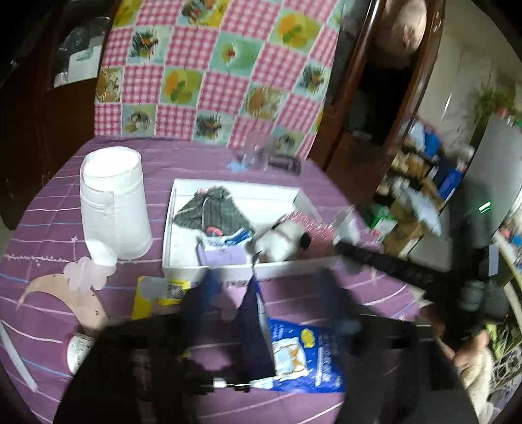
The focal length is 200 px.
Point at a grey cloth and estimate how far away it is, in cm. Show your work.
Pixel: (212, 208)
Edge pixels: (213, 226), (220, 186)
Size in the image = sqrt((220 - 213)**2 + (226 - 186)**2) = 41 px
Physical size ~ 6.1 cm
Depth = focal length * physical size / size in the image = 200 * 6.1 / 41 = 29.8 cm
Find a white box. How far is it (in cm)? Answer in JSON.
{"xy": [263, 204], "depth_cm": 42.4}
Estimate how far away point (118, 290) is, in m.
0.199
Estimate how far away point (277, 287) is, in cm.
27.9
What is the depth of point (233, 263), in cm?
26.4
